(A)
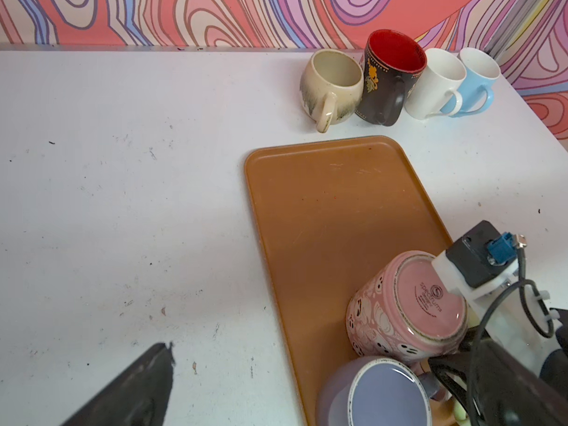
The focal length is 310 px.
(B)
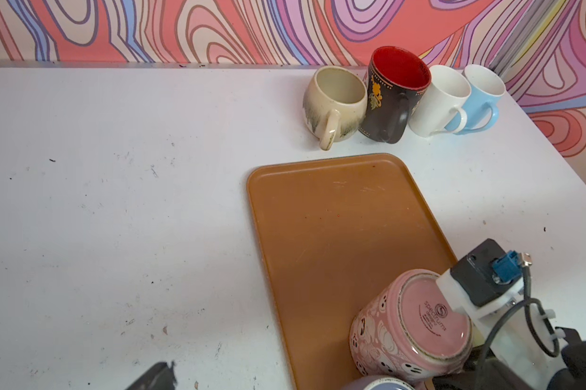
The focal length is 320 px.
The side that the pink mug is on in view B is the right.
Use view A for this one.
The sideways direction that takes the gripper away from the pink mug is left.
